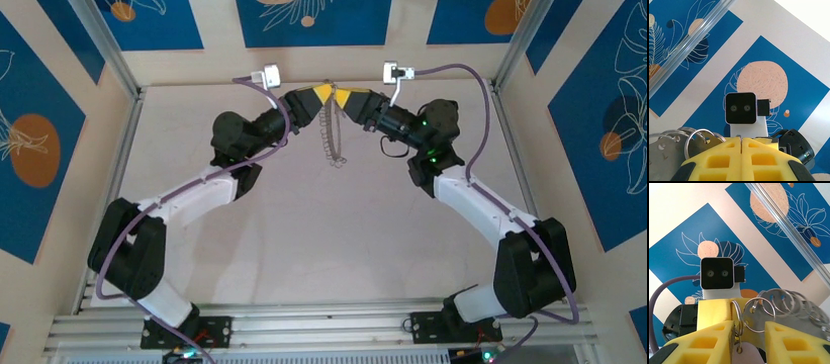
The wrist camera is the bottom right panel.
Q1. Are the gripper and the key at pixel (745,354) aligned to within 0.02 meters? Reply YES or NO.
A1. NO

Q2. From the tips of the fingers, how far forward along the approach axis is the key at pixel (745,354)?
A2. 11 millimeters

